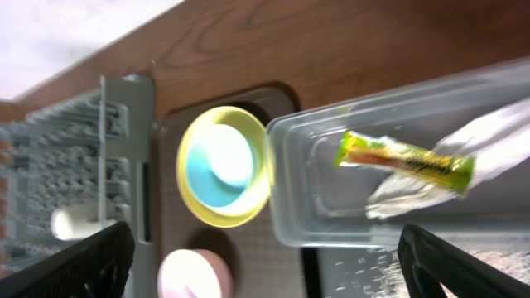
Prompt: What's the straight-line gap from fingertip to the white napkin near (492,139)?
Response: 27.8 cm

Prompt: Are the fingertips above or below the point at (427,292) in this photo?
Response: above

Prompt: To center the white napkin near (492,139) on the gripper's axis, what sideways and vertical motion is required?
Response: right: 22.0 cm, then down: 2.8 cm

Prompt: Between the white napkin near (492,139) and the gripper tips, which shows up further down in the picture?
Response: the gripper tips

